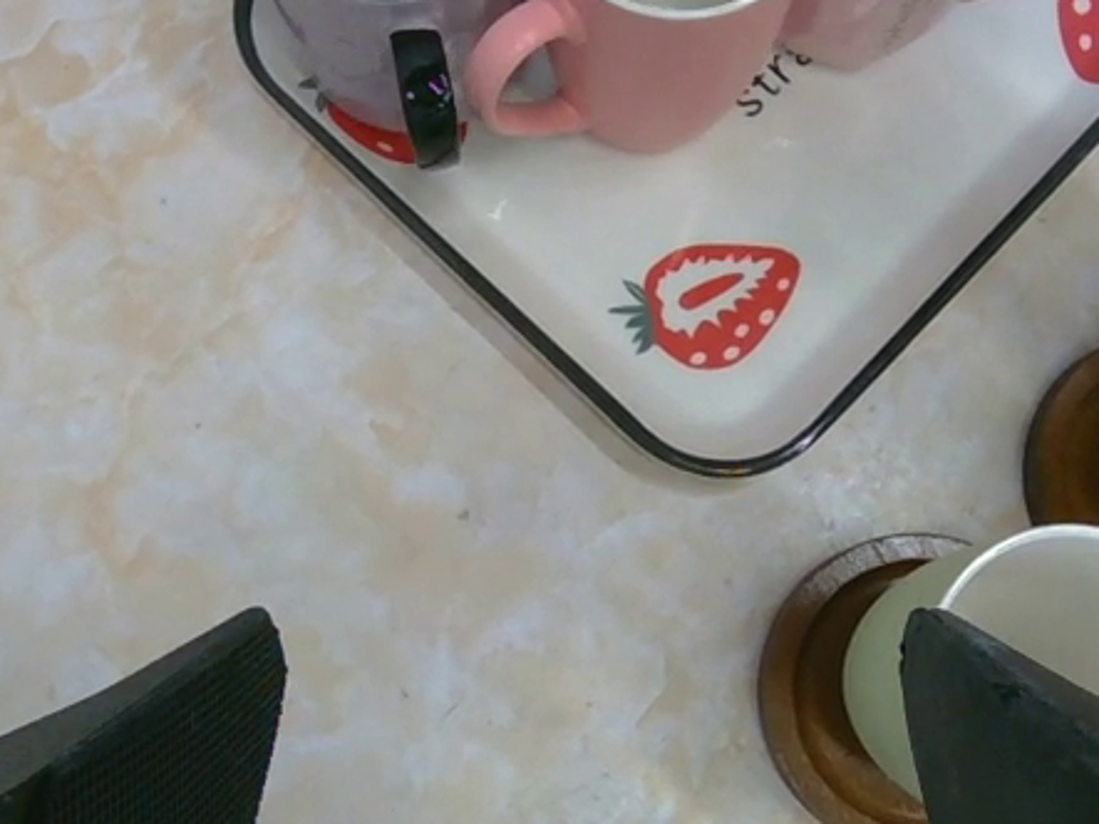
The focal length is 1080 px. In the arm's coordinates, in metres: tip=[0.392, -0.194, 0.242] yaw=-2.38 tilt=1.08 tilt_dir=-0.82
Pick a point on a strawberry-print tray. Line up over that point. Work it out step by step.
Strawberry-print tray: pixel (715, 276)
Spot straight below the gripper: (573, 694)
Gap right in the picture ≈ 0.050 m
Gap up in the picture ≈ 0.148 m
Picture right, in the arm's axes = (cos(yaw), sin(yaw)) = (cos(-2.38), sin(-2.38)) = (-0.724, -0.690)
Picture up, in the arm's axes = (-sin(yaw), cos(yaw)) = (0.690, -0.724)
Move = gap right × picture right + gap up × picture up = 0.050 × (-0.724, -0.690) + 0.148 × (0.690, -0.724) = (0.066, -0.142) m
New position = tip + move = (0.392, -0.194) + (0.066, -0.142) = (0.458, -0.336) m
Distance to move = √(0.066² + (-0.142)²) = 0.157 m
Lined up before moving (within 0.02 m)? 0.157 ≥ 0.02, so no
